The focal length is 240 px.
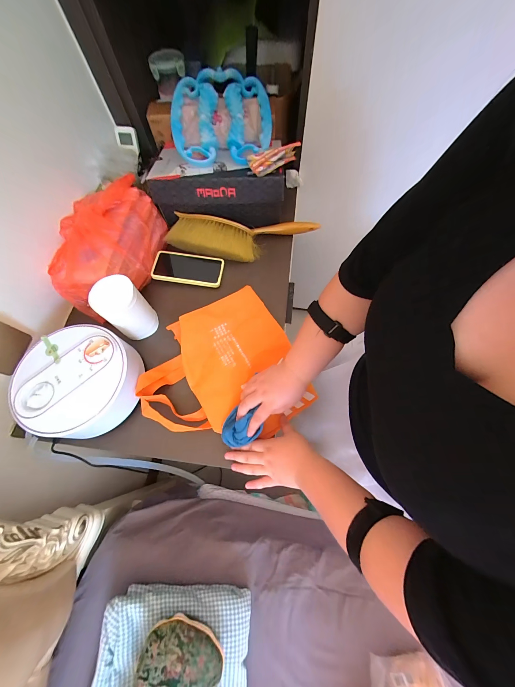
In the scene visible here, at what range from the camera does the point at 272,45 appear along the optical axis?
602 millimetres

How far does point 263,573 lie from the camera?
1.871ft

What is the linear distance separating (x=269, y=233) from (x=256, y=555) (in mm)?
806

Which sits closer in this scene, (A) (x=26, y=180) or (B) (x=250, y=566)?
(B) (x=250, y=566)

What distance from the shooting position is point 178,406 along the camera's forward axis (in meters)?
0.532

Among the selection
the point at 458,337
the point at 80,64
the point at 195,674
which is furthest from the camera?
the point at 80,64

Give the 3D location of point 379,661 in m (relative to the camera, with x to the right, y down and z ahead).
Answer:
(0.243, 0.632, 0.484)

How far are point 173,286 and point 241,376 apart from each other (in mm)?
291

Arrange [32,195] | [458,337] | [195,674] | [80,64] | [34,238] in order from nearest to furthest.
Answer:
1. [458,337]
2. [195,674]
3. [80,64]
4. [32,195]
5. [34,238]

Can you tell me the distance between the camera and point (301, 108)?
0.662 m

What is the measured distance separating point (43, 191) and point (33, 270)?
0.834 ft

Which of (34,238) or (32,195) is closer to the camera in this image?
(32,195)

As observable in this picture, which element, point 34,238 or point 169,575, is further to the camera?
point 34,238

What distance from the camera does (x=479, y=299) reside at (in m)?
0.169

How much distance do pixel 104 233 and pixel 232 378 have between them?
0.392 m

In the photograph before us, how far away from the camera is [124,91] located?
588mm

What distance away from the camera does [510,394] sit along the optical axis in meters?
0.155

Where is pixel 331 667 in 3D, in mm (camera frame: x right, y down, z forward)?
(153, 667, 503)

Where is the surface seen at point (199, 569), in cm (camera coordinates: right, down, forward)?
(-13.4, 52.4, 56.6)

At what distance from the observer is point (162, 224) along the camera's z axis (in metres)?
0.618

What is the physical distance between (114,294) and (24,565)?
0.483m

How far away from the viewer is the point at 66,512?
52.0cm

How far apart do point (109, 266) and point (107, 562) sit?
0.653 metres
